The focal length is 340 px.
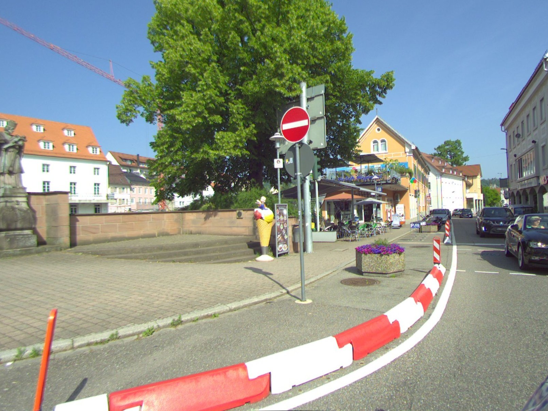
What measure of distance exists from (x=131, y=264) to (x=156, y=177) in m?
8.78

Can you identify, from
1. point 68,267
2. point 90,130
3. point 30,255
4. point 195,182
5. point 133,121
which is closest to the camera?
point 68,267

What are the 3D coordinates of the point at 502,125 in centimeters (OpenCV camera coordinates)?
(2671, -895, 3836)

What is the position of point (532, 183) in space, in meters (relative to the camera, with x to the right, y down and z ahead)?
(22.01, -1.81, 27.93)

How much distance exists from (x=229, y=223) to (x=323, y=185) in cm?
948

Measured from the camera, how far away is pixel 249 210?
12.7 meters

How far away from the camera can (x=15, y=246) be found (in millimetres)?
9050

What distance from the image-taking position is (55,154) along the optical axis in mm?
57175

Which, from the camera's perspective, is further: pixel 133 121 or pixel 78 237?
pixel 133 121

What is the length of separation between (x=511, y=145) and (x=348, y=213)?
22.1m

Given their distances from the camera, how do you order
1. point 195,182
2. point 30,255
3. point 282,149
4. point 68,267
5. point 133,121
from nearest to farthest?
point 68,267 → point 30,255 → point 282,149 → point 133,121 → point 195,182

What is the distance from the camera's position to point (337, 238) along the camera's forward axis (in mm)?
20047

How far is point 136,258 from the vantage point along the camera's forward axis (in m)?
9.57

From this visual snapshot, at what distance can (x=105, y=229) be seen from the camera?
1181 cm

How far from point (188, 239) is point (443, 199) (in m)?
70.1

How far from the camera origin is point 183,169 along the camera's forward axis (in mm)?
16220

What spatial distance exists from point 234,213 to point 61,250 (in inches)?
219

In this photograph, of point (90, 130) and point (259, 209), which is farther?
point (90, 130)

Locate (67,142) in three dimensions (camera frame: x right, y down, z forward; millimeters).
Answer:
(-34925, -10327, 59331)

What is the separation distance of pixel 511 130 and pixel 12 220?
44.1 m

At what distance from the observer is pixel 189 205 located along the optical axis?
15.0 metres

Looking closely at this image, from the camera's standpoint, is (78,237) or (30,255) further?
(78,237)

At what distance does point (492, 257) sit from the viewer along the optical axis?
9.91 m
